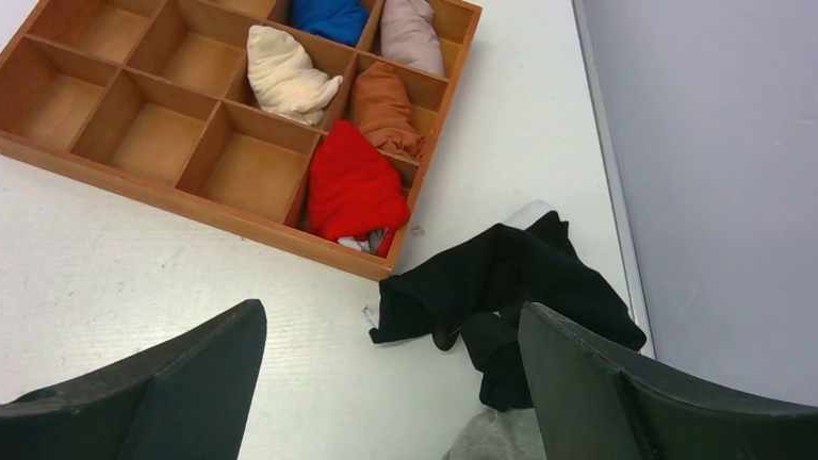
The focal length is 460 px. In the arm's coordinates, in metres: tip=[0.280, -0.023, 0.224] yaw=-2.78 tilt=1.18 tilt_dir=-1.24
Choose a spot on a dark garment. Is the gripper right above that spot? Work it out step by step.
Dark garment: pixel (461, 295)
Going straight down, the gripper lands at: (372, 365)
Error right in the picture ≈ 0.063 m
Error up in the picture ≈ 0.049 m
Picture right, in the arm's axes = (cos(yaw), sin(yaw)) = (cos(-2.78), sin(-2.78)) = (-0.935, -0.354)
Picture up, in the arm's axes = (-sin(yaw), cos(yaw)) = (0.354, -0.935)
Move = error right × picture right + error up × picture up = 0.063 × (-0.935, -0.354) + 0.049 × (0.354, -0.935) = (-0.042, -0.068) m
Target = tip + move = (0.280, -0.023) + (-0.042, -0.068) = (0.238, -0.091) m
Distance to move = √((-0.042)² + (-0.068)²) = 0.080 m
Lined up (within 0.02 m)? 0.080 ≥ 0.02, so no
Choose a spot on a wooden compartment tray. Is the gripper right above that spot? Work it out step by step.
Wooden compartment tray: pixel (113, 101)
Going straight down, the gripper lands at: (372, 365)
Error right in the picture ≈ -0.214 m
Error up in the picture ≈ 0.203 m
Picture right, in the arm's axes = (cos(yaw), sin(yaw)) = (cos(-2.78), sin(-2.78)) = (-0.935, -0.354)
Picture up, in the arm's axes = (-sin(yaw), cos(yaw)) = (0.354, -0.935)
Move = error right × picture right + error up × picture up = -0.214 × (-0.935, -0.354) + 0.203 × (0.354, -0.935) = (0.272, -0.114) m
Target = tip + move = (0.280, -0.023) + (0.272, -0.114) = (0.552, -0.137) m
Distance to move = √(0.272² + (-0.114)²) = 0.295 m
Lined up (within 0.02 m)? 0.295 ≥ 0.02, so no
